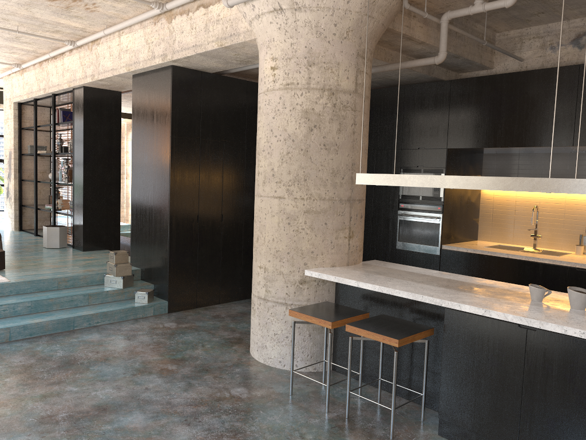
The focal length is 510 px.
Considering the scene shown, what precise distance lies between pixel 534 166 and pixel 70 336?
5934 mm

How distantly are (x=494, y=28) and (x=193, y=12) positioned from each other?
13.0 ft

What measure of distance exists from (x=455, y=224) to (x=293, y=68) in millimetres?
3439

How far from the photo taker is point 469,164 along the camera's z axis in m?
6.82

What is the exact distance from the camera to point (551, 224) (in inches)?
255

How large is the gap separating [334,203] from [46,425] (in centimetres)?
276

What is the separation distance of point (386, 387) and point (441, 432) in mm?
757

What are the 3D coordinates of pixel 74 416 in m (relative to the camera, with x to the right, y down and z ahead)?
(-1.54, 1.39, 3.58)

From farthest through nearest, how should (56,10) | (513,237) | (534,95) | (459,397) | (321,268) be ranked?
(513,237) > (56,10) > (534,95) > (321,268) > (459,397)

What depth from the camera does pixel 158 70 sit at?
6276mm

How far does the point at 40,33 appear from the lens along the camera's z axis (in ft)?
23.9

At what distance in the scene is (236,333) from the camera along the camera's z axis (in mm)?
5617

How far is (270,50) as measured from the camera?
4.53 metres

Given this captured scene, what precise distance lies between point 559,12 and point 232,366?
5469mm

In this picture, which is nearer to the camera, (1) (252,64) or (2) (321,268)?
(2) (321,268)

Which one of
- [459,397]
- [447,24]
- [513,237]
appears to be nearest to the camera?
[459,397]

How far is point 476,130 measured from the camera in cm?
609

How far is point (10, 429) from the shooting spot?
3363 millimetres

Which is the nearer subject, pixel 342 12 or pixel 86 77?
pixel 342 12

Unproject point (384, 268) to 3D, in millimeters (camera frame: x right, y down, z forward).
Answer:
(831, 437, 4589)

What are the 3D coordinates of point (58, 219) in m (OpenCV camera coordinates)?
(-4.82, -0.02, 10.42)

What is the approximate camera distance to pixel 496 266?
19.6 feet

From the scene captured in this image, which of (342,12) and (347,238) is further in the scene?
(347,238)
